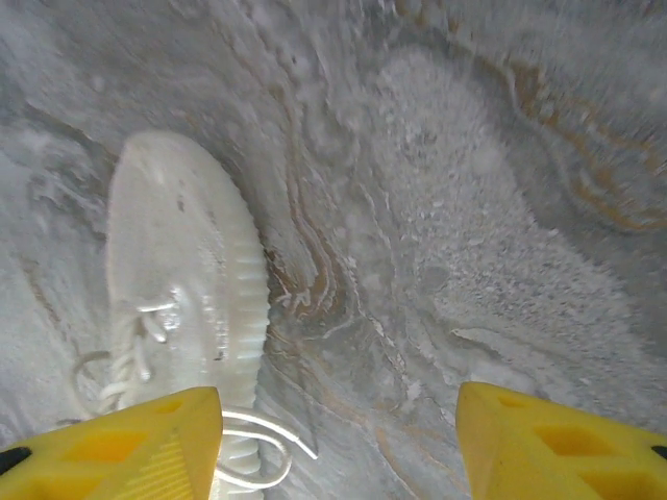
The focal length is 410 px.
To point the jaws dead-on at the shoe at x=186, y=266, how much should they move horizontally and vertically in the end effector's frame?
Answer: Left by 75 mm and down by 22 mm
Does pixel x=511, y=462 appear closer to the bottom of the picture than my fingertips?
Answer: Yes
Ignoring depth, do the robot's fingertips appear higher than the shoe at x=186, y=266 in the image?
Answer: No
